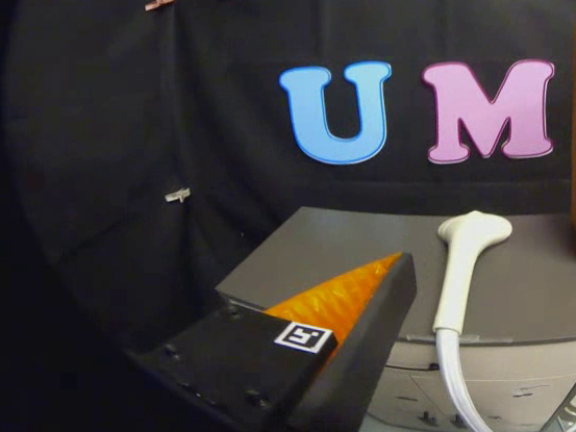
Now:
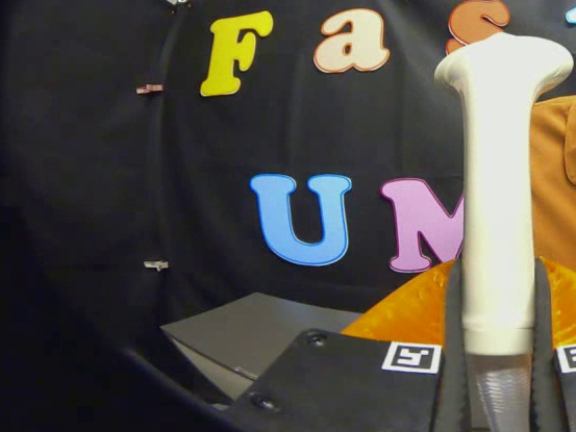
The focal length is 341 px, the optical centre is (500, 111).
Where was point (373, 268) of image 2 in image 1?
[412, 161]
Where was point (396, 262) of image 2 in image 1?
[435, 153]
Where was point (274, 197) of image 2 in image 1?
[307, 92]
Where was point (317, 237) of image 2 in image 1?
[353, 132]
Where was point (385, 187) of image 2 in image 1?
[427, 73]
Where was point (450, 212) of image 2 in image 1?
[492, 98]
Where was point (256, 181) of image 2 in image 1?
[287, 77]
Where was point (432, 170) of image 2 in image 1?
[476, 54]
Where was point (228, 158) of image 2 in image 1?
[254, 57]
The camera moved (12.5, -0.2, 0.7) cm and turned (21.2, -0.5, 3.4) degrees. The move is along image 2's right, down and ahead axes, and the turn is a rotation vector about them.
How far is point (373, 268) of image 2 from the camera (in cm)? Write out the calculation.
Match in image 1: (412, 161)
Lens distortion: too large to triangulate
Depth ≈ 79.9 cm
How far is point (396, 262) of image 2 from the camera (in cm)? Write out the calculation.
Match in image 1: (435, 153)
Lens distortion: too large to triangulate
Depth ≈ 81.2 cm
